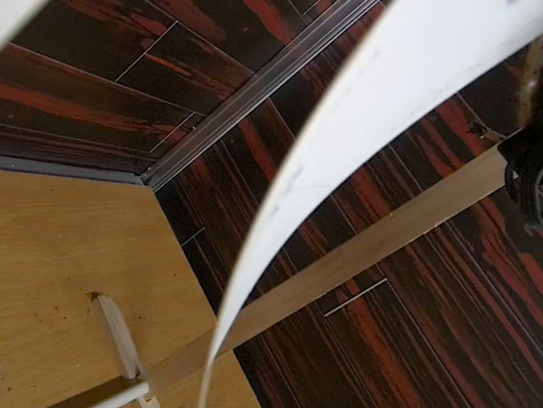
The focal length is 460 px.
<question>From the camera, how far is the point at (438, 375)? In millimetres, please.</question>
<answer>713 mm</answer>
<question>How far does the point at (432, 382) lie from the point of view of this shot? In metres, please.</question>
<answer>0.715 m</answer>
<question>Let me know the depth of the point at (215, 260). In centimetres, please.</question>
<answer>82.4 cm</answer>
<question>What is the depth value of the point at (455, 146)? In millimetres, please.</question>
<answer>706 mm</answer>
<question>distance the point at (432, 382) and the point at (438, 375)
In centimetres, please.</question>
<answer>1.3 cm</answer>
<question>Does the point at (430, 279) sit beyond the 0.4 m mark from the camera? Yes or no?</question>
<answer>yes</answer>
